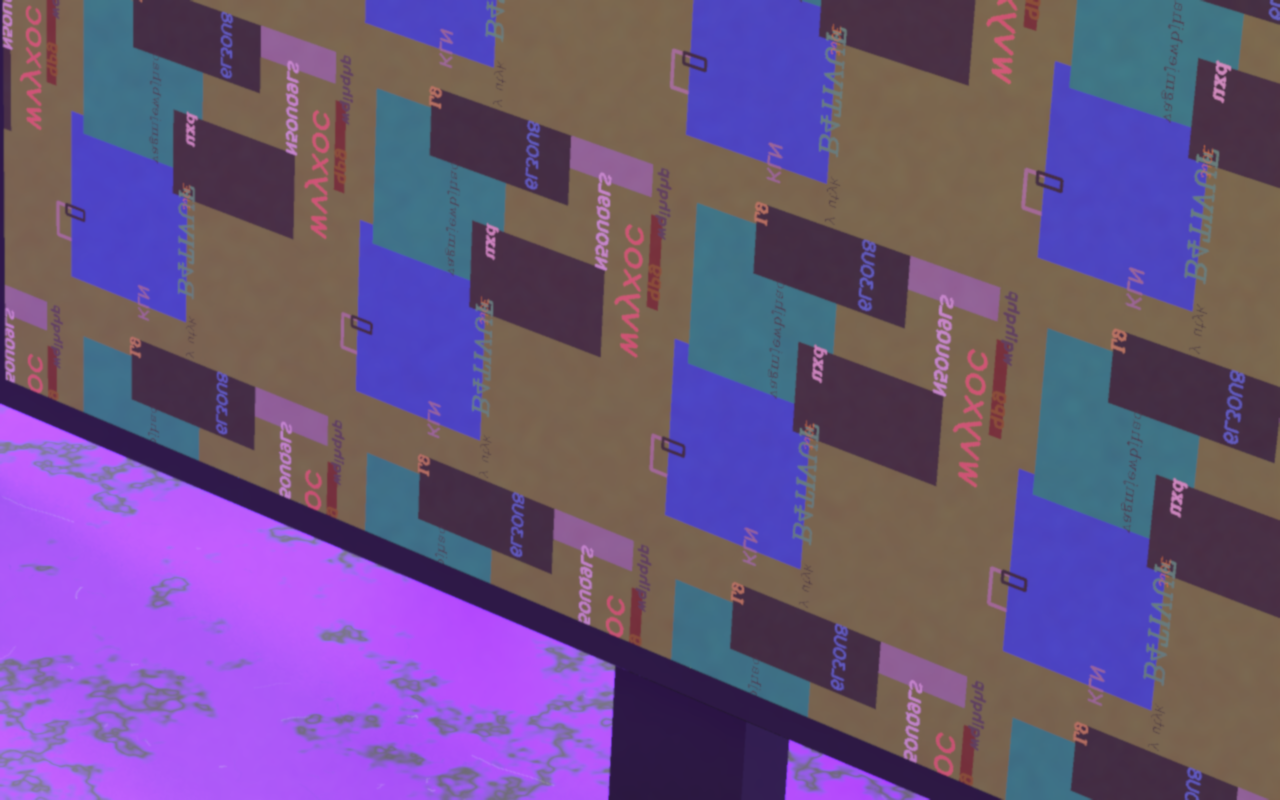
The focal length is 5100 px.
Find the real distance, not the image one, between the spot at pixel (1246, 349) and the spot at pixel (551, 557). Roughly is fine. Spell it out.
one foot
Along the viewing direction, how far away is the spot at pixel (611, 786)? Roughly is fine. Spell it out.
six feet
I need the actual distance from the spot at pixel (736, 787) to the spot at pixel (933, 35), not the on-screen one. Roughly is fine. Spell it out.
one foot
